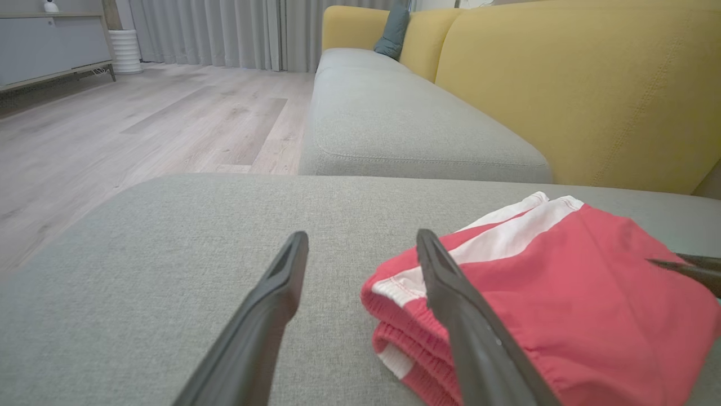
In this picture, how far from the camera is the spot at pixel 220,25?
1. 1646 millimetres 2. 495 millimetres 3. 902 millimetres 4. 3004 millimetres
4
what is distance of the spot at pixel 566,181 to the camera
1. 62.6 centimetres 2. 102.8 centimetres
1
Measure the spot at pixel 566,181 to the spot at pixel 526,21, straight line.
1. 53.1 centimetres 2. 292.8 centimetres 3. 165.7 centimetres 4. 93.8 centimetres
1
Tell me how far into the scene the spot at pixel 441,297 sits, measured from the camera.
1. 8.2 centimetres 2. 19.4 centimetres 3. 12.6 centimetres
1
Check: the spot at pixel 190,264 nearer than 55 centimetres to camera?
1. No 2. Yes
2
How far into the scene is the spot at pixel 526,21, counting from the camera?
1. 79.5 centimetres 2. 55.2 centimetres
1
